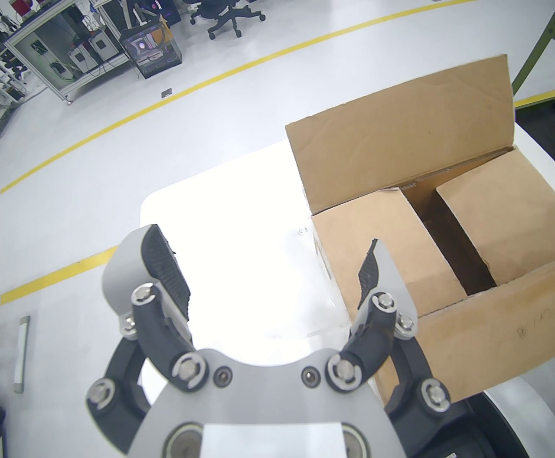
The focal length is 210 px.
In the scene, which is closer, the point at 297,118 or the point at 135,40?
the point at 297,118

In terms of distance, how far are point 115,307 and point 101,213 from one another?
1.88 meters

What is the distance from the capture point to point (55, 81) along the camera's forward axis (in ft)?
7.33

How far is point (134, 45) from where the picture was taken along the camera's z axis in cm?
200.8

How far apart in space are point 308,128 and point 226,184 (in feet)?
1.12

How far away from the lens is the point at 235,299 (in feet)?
1.40

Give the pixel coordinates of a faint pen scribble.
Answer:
(531, 329)

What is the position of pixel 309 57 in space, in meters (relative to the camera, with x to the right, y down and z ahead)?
(0.345, -1.518, 1.750)

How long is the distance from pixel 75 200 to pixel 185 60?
1.88 meters

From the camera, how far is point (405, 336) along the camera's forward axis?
0.08m

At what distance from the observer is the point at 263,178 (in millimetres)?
535

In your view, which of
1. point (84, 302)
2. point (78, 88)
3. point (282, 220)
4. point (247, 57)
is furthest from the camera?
point (78, 88)

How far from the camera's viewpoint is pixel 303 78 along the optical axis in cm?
165.2

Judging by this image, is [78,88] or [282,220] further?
[78,88]

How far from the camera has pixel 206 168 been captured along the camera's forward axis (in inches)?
57.65

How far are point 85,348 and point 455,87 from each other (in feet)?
5.79

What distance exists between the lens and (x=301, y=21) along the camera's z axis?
2.05 meters

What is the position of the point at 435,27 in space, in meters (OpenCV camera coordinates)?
(1.469, -1.802, 1.611)
